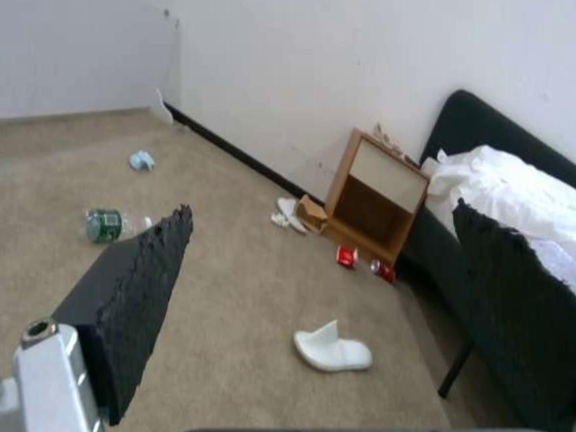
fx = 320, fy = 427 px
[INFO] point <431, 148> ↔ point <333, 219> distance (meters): 0.68
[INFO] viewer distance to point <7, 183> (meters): 0.81
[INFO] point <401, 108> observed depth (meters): 1.81
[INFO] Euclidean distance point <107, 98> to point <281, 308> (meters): 1.07
